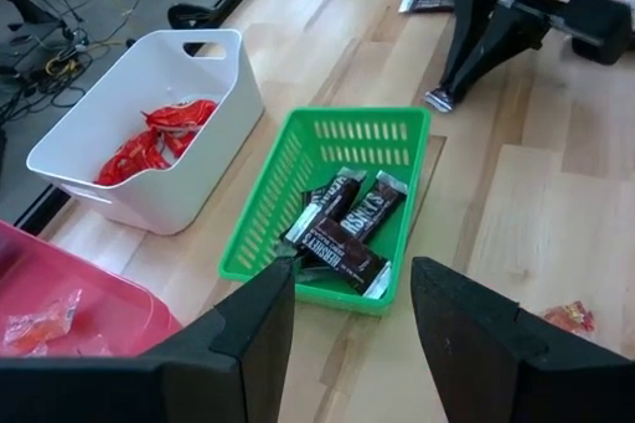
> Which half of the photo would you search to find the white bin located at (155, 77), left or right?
Left.
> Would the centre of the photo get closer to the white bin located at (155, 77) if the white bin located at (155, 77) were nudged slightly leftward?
No.
